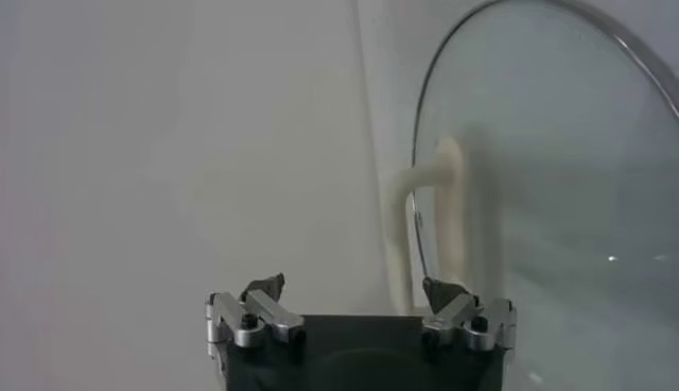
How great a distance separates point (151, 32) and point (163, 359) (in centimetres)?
53.4

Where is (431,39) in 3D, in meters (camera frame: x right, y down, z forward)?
(0.073, -0.127, 0.282)

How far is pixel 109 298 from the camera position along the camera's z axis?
0.576 m

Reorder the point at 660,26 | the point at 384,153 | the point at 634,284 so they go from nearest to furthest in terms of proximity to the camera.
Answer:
the point at 660,26, the point at 634,284, the point at 384,153

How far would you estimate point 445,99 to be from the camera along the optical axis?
0.276 metres

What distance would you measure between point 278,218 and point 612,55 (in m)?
0.496

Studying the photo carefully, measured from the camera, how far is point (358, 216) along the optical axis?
58.1 centimetres

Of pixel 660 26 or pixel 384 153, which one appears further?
pixel 384 153

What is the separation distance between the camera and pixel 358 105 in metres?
0.549

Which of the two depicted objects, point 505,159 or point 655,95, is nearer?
point 655,95

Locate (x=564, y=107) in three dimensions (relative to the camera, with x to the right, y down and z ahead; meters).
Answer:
(0.103, -0.041, 0.159)

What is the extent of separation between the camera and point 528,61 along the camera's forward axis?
176 mm

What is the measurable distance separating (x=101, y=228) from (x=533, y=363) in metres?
0.612

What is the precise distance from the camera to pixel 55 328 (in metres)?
0.579

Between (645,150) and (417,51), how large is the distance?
0.223 m

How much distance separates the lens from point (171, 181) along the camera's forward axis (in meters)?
0.552

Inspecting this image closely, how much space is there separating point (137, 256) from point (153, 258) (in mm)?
25

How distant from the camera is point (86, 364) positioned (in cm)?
59.4

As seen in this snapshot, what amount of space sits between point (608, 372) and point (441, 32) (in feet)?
0.767

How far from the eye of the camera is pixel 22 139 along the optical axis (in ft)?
1.702

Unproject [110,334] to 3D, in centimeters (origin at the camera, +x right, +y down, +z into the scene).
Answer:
(-39.2, 23.3, 58.8)

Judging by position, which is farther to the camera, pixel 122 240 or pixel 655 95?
pixel 122 240

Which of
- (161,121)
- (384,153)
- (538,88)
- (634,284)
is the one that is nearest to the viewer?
(634,284)
